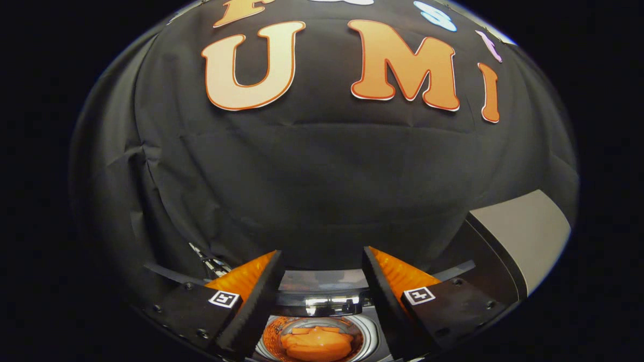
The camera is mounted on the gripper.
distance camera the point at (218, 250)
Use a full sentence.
In this image, the depth of the point at (218, 250) is roughly 0.639 m.

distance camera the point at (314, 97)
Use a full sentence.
In this image, the depth of the point at (314, 97) is roughly 0.413 m.

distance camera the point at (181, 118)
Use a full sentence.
In this image, the depth of the point at (181, 118) is roughly 0.421 m.

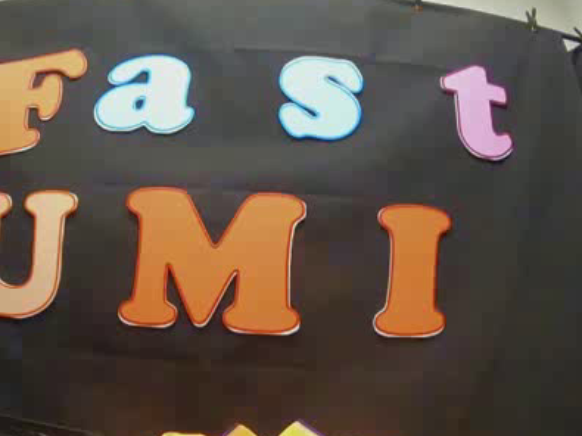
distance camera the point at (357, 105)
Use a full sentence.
In this image, the depth of the point at (357, 105) is roughly 1.097 m.

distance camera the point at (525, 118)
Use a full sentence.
In this image, the depth of the point at (525, 118) is roughly 1.141 m.

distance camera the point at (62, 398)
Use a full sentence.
In this image, the depth of the point at (62, 398) is roughly 0.883 m.

